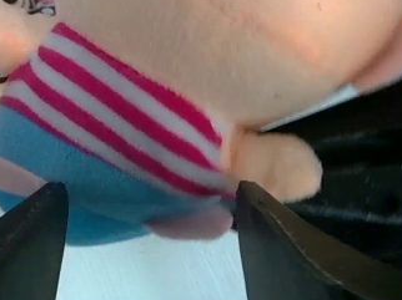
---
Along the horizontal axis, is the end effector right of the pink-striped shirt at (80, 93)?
yes
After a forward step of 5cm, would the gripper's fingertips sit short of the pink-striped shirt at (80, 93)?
no
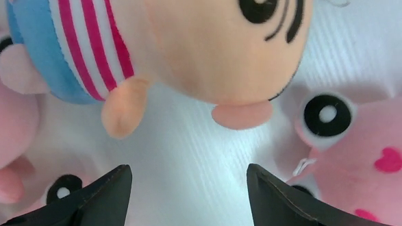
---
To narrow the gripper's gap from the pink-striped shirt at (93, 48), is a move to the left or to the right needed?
left
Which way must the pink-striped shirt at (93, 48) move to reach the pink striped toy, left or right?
right
